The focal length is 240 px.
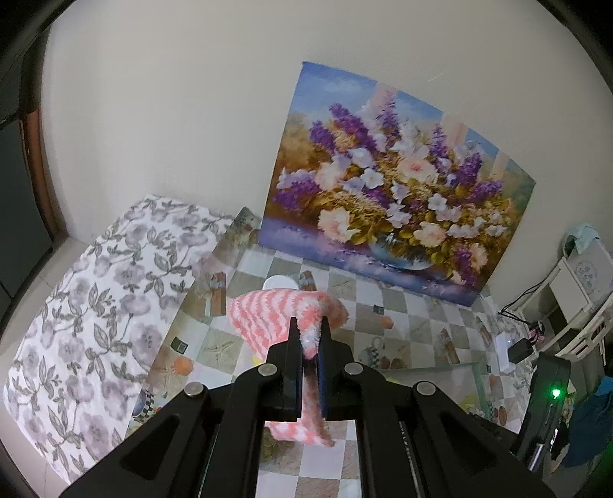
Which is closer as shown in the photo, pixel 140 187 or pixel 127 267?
pixel 127 267

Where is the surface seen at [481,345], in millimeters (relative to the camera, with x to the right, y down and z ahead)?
(445, 207, 445)

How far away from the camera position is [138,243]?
16.91 inches

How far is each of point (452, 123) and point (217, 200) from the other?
0.57 m

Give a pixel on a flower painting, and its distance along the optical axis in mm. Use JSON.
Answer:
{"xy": [390, 184], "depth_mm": 415}

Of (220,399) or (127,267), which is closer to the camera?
(220,399)

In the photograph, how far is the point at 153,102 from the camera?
1.315 ft

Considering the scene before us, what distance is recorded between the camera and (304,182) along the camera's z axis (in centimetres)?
43.5

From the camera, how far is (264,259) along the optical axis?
0.49 metres

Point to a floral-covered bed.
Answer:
(95, 306)

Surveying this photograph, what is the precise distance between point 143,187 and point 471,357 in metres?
0.99

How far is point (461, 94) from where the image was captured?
0.991 feet

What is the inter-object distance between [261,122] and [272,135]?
0.132 feet

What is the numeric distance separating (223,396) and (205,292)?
1.163ft

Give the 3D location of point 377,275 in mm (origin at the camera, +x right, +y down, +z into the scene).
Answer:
(164, 28, 520)

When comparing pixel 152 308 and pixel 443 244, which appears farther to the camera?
pixel 443 244

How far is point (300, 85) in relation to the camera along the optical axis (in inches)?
13.27

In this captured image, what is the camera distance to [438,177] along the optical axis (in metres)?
0.39

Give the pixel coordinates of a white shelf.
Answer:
(567, 298)

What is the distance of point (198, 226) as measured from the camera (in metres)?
0.51

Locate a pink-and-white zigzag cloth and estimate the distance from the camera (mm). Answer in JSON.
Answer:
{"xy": [276, 314], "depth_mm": 122}
